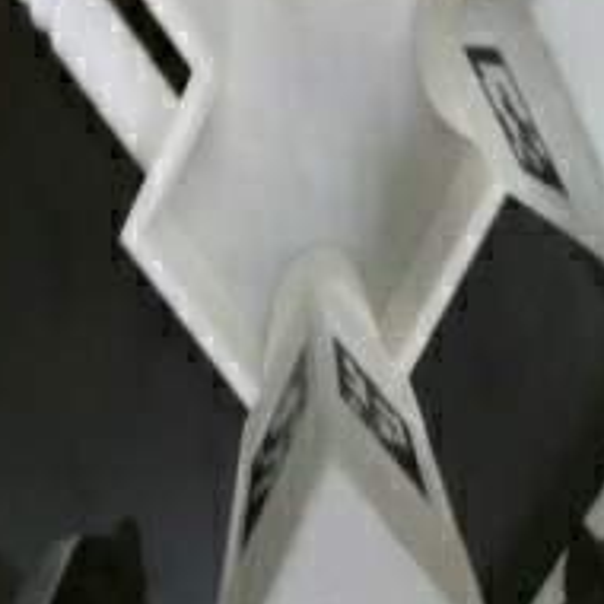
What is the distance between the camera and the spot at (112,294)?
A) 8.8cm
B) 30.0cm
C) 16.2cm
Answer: C
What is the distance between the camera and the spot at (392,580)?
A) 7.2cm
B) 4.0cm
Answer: A
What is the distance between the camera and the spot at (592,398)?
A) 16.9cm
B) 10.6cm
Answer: A
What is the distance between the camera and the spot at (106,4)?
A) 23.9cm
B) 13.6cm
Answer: B
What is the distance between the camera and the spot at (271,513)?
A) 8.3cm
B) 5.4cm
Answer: A
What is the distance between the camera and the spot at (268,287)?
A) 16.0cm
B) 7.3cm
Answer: A
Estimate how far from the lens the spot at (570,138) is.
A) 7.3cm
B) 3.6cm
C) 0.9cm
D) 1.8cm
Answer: A
